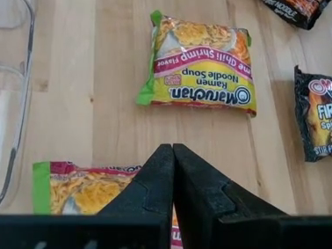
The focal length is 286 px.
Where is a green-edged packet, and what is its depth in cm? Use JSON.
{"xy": [203, 74], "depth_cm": 31.1}
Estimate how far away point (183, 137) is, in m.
0.32
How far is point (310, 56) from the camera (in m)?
0.42
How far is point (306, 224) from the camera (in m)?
0.03
